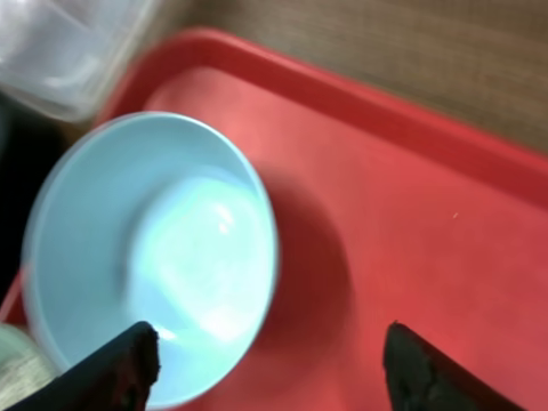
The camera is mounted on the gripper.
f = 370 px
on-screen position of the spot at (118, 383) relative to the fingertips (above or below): below
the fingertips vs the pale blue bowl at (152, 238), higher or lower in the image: lower
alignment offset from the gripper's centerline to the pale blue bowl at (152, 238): 64 mm to the left and 28 mm down
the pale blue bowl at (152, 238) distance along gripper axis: 102 mm
